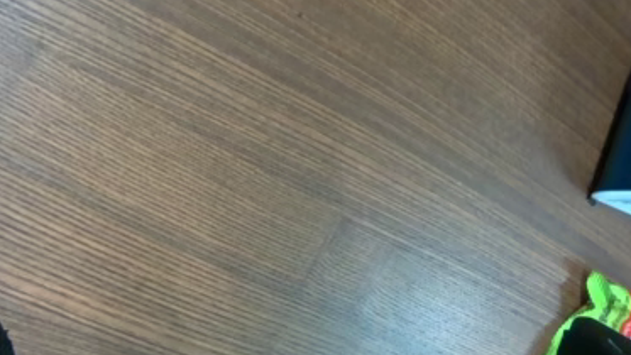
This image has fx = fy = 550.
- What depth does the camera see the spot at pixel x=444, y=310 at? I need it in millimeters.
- 326 mm
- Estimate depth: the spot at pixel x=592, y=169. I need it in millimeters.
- 359 mm
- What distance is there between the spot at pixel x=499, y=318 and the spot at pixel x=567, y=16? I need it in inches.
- 7.4 in
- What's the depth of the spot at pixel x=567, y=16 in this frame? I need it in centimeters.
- 33.3 cm
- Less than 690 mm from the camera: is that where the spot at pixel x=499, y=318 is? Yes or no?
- Yes
